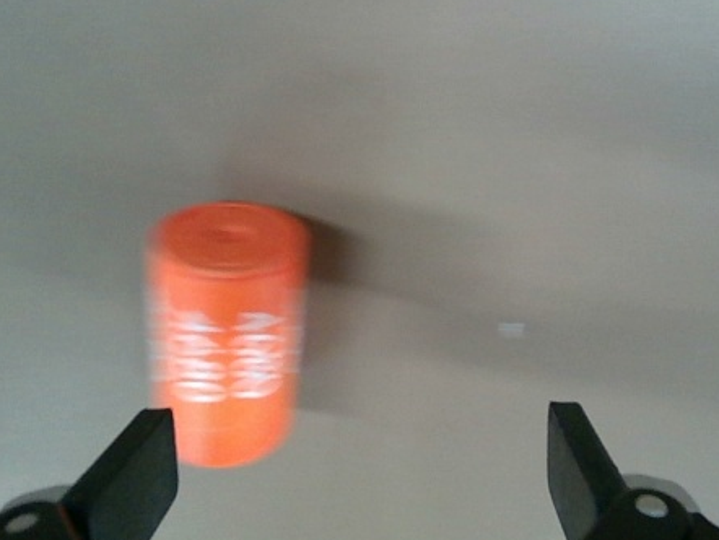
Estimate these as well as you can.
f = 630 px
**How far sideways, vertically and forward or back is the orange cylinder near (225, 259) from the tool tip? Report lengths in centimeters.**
left: 4.4; up: 3.6; forward: 3.0

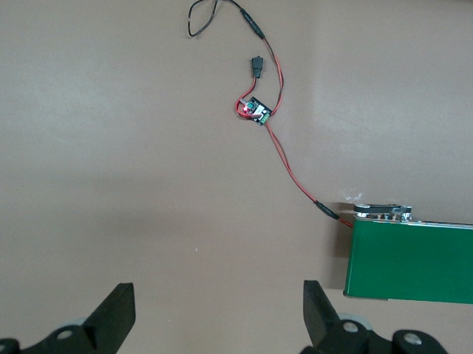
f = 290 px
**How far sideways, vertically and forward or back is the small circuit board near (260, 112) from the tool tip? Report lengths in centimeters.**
right: 5.1; up: 15.8; forward: 40.2

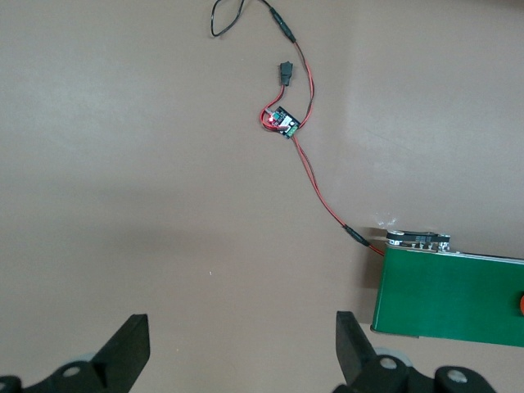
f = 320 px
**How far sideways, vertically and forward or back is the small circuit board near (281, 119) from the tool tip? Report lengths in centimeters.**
right: 3.8; up: 16.8; forward: 40.3

